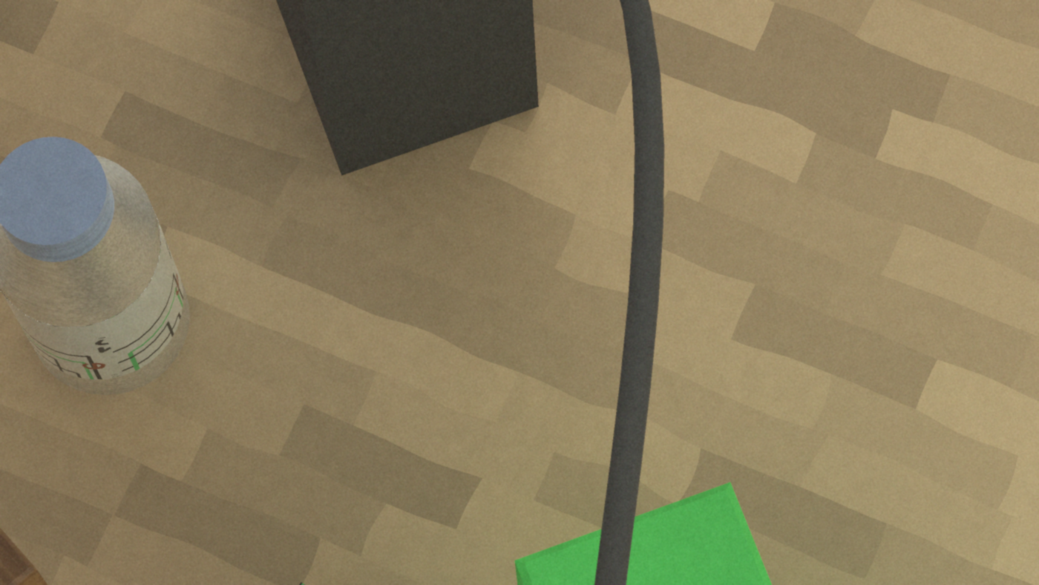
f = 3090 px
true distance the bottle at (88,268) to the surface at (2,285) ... 2.8 cm
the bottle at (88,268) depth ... 81.2 cm
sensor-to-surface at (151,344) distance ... 86.7 cm
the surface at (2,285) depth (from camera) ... 82.4 cm
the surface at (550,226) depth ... 90.3 cm
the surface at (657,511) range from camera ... 77.2 cm
